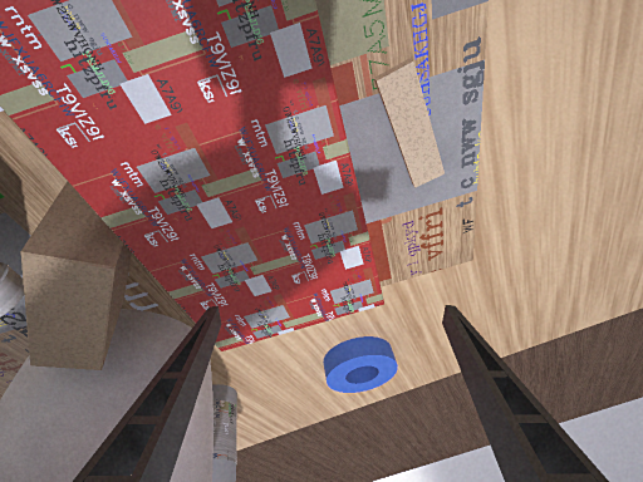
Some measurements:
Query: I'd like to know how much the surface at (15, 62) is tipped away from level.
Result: roughly 0 degrees
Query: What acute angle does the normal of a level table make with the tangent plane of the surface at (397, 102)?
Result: roughly 90 degrees
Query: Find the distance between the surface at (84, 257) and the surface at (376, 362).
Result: roughly 24.8 cm
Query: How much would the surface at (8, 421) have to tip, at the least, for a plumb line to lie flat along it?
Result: roughly 3 degrees
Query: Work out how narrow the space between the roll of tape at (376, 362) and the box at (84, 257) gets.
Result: roughly 17.8 cm
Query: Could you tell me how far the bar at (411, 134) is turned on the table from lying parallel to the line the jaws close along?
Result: roughly 65 degrees
